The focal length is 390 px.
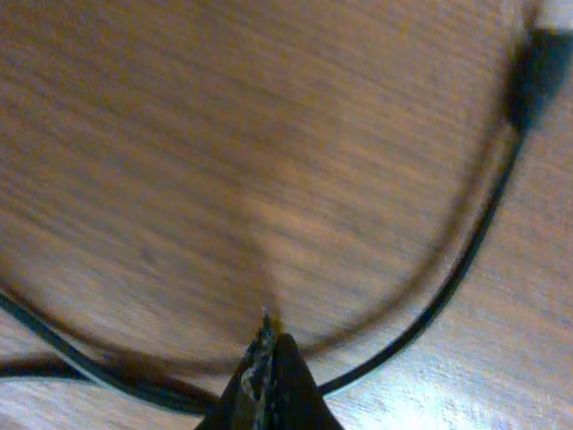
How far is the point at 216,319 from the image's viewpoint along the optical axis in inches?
3.95

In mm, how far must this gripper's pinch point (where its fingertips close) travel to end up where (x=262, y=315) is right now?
10

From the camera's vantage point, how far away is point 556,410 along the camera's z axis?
10.8 cm

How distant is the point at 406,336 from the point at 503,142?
55 mm

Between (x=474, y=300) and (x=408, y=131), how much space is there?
4.7 cm

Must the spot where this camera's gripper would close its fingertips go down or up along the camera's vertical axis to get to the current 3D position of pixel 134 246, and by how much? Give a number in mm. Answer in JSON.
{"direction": "up", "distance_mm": 26}

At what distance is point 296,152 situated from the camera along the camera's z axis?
94mm

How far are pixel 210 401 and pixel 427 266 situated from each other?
0.07 m

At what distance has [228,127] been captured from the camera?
0.304 feet

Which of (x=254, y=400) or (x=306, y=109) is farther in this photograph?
(x=306, y=109)

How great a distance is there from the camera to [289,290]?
0.327 ft

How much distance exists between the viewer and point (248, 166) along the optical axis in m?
0.09

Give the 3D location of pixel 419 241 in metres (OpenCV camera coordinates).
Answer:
(0.034, 0.007, 0.099)

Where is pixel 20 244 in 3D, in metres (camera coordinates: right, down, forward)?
(-0.066, 0.007, 0.095)

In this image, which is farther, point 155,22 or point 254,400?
point 155,22

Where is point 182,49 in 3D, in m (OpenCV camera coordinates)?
(-0.024, -0.038, 0.089)

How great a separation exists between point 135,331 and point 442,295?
8.0 cm

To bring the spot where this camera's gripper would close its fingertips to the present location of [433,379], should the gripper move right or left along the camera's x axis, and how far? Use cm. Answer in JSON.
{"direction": "right", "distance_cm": 4.2}

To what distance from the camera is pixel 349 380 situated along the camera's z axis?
4.07 inches

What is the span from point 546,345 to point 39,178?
0.453 ft

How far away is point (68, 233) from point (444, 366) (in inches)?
4.09

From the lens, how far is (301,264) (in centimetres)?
9.9

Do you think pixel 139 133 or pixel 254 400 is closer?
pixel 254 400

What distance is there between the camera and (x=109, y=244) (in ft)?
0.32

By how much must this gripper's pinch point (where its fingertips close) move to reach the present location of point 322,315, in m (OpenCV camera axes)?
(0.012, -0.008, 0.006)
